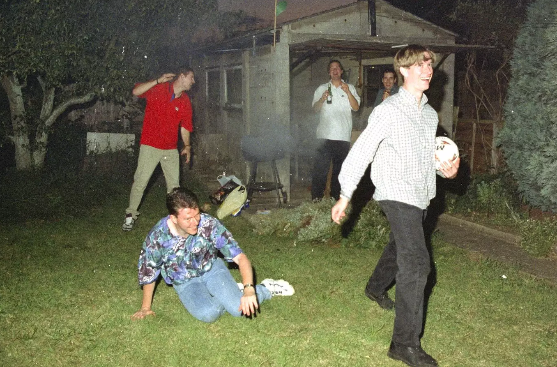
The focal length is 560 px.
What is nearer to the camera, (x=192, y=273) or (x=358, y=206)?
(x=192, y=273)

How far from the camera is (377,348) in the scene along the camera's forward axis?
4216 mm

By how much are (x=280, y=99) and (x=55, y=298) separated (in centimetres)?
525

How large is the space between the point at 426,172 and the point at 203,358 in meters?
2.09

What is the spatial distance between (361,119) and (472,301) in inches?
316

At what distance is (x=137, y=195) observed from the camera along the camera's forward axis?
25.3 ft

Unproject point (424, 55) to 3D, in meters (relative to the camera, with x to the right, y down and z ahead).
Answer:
(1.02, -0.89, 3.91)

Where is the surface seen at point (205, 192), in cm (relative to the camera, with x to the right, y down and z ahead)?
(-136, 17, 1065)

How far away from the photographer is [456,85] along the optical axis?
12727 millimetres

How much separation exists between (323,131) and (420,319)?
4716mm

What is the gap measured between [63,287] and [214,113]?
351 inches

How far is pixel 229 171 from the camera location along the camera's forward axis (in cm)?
1247

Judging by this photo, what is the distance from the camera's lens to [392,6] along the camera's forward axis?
10.1 metres

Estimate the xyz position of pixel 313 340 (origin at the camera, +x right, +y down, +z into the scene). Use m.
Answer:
(0.27, 1.21, 4.35)

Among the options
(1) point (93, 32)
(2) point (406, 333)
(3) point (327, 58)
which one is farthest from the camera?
(3) point (327, 58)

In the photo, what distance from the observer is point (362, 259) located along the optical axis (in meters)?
6.39

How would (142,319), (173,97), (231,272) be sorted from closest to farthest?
1. (142,319)
2. (231,272)
3. (173,97)

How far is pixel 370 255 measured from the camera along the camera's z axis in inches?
258

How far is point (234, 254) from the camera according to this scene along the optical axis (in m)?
4.56

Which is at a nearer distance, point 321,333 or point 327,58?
point 321,333

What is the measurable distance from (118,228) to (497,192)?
5661 mm

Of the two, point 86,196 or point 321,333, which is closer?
point 321,333

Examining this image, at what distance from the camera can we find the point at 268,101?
984 cm
